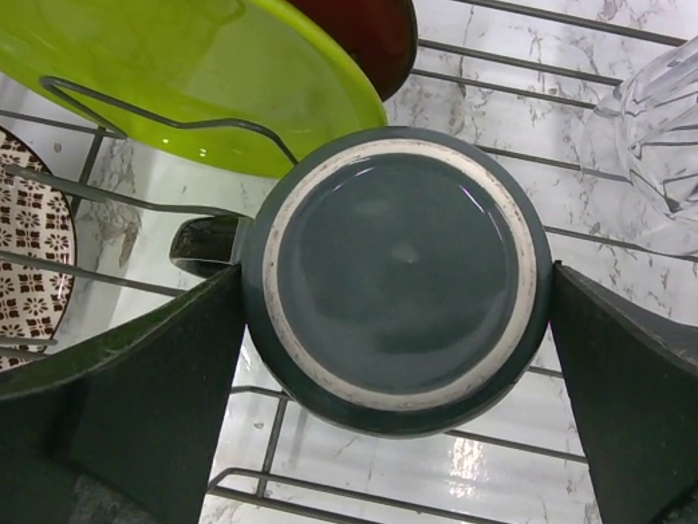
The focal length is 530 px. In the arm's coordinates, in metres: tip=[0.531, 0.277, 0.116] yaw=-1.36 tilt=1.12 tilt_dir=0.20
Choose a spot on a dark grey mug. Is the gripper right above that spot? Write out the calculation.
Dark grey mug: pixel (401, 272)
Going straight down, the gripper lands at: (396, 280)
Offset right in the picture ≈ 0.001 m
Offset up in the picture ≈ 0.000 m
Picture right, in the arm's axes = (cos(yaw), sin(yaw)) = (cos(-1.36), sin(-1.36)) = (0.209, -0.978)
Picture up, in the arm's axes = (-sin(yaw), cos(yaw)) = (0.978, 0.209)
Move = offset right × picture right + offset up × picture up = 0.001 × (0.209, -0.978) + 0.000 × (0.978, 0.209) = (0.000, -0.001) m
New position = tip + move = (0.531, 0.277) + (0.000, -0.001) = (0.531, 0.276) m
Length of the move = √(0.000² + (-0.001)²) = 0.001 m
Lined up (within 0.02 m)? 0.001 < 0.02, so yes
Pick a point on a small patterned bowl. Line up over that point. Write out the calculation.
Small patterned bowl: pixel (18, 245)
Going straight down, the gripper lands at: (396, 280)
Offset right in the picture ≈ -0.154 m
Offset up in the picture ≈ 0.022 m
Picture right, in the arm's axes = (cos(yaw), sin(yaw)) = (cos(-1.36), sin(-1.36)) = (0.209, -0.978)
Picture up, in the arm's axes = (-sin(yaw), cos(yaw)) = (0.978, 0.209)
Move = offset right × picture right + offset up × picture up = -0.154 × (0.209, -0.978) + 0.022 × (0.978, 0.209) = (-0.011, 0.155) m
New position = tip + move = (0.531, 0.277) + (-0.011, 0.155) = (0.520, 0.432) m
Length of the move = √((-0.011)² + 0.155²) = 0.155 m
Lined up before the move (within 0.02 m)? 0.155 ≥ 0.02, so no
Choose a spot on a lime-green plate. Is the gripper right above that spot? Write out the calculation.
Lime-green plate: pixel (152, 32)
Going straight down, the gripper lands at: (396, 280)
Offset right in the picture ≈ -0.069 m
Offset up in the picture ≈ 0.067 m
Picture right, in the arm's axes = (cos(yaw), sin(yaw)) = (cos(-1.36), sin(-1.36)) = (0.209, -0.978)
Picture up, in the arm's axes = (-sin(yaw), cos(yaw)) = (0.978, 0.209)
Move = offset right × picture right + offset up × picture up = -0.069 × (0.209, -0.978) + 0.067 × (0.978, 0.209) = (0.051, 0.081) m
New position = tip + move = (0.531, 0.277) + (0.051, 0.081) = (0.582, 0.358) m
Length of the move = √(0.051² + 0.081²) = 0.096 m
Lined up (within 0.02 m)? 0.096 ≥ 0.02, so no
